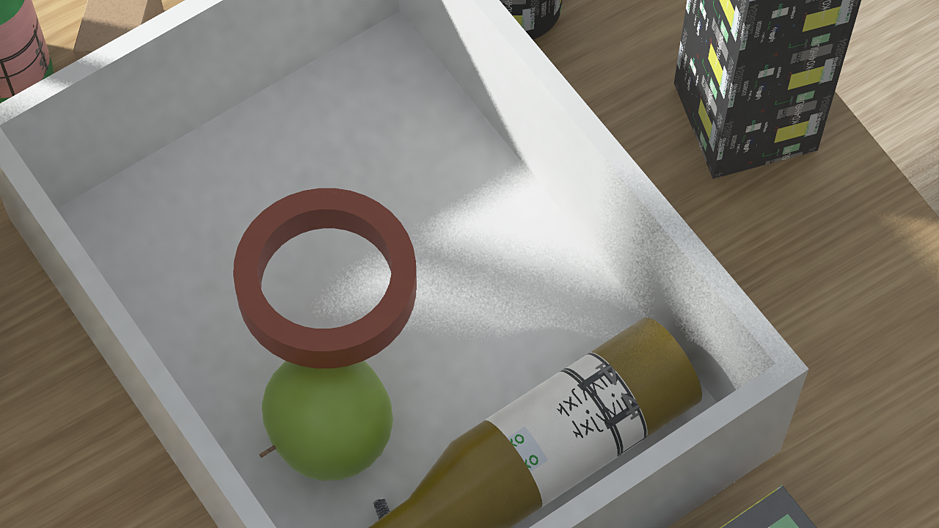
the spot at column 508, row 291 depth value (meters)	1.31
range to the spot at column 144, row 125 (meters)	1.32
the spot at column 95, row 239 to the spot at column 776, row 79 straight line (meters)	0.43
